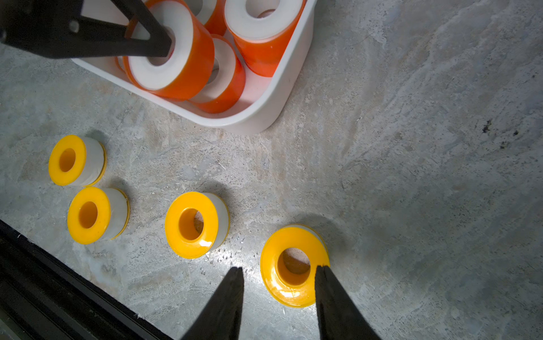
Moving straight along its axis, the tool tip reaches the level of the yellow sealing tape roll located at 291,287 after 3.5 cm.
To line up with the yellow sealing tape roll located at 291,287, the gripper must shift right.
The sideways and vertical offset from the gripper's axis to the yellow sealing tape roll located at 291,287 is 1.3 cm right and 6.0 cm down.
